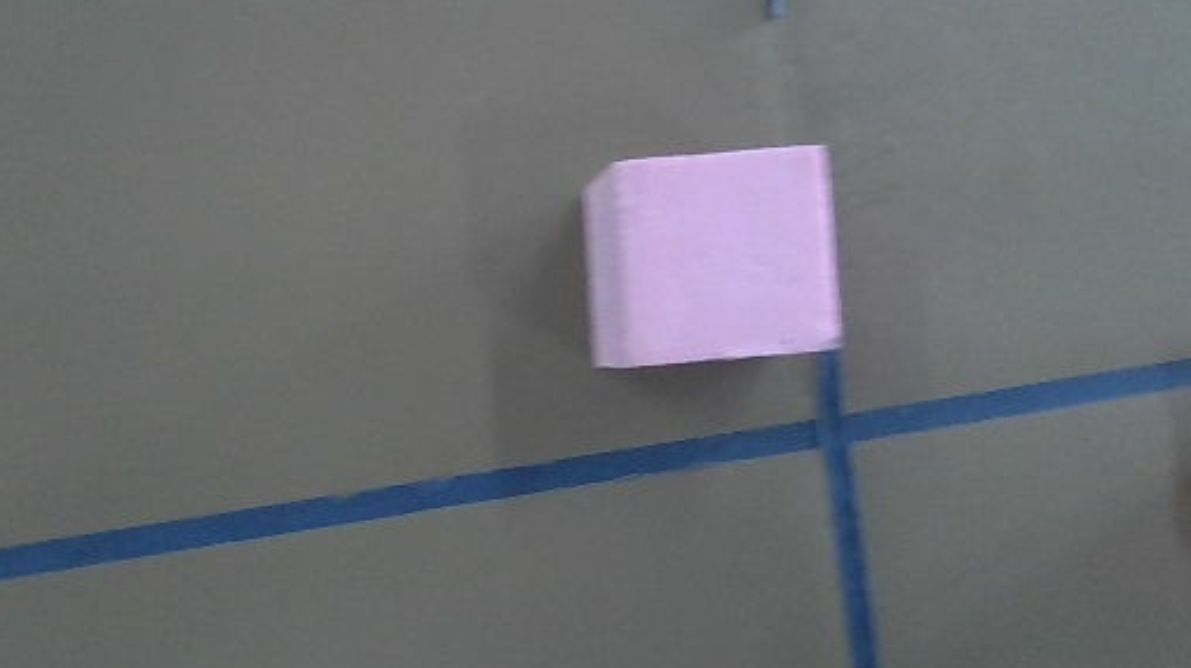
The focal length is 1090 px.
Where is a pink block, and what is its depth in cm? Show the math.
Location: (711, 244)
Edges: (702, 156), (718, 357)
Apparent span = √((718 - 702)² + (357 - 156)²) = 202 px
Actual span ≈ 5.0 cm
Distance = focal length · actual span / apparent span = 1090 · 5.0 / 202 = 27.0 cm
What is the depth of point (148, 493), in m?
0.333
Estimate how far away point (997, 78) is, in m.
0.373
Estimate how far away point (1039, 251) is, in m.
0.369
